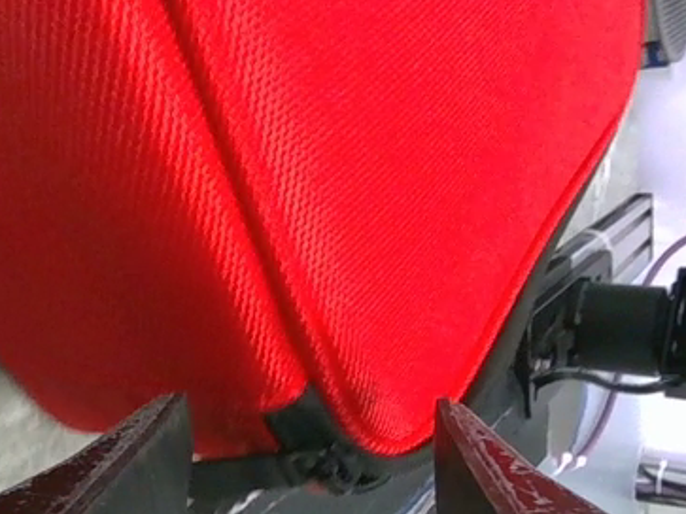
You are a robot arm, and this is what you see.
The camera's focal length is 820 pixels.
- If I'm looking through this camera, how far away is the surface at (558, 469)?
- 57.9cm
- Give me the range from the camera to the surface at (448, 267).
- 17.3cm
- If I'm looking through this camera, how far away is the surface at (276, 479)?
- 15.9cm
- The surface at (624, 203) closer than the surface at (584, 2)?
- no
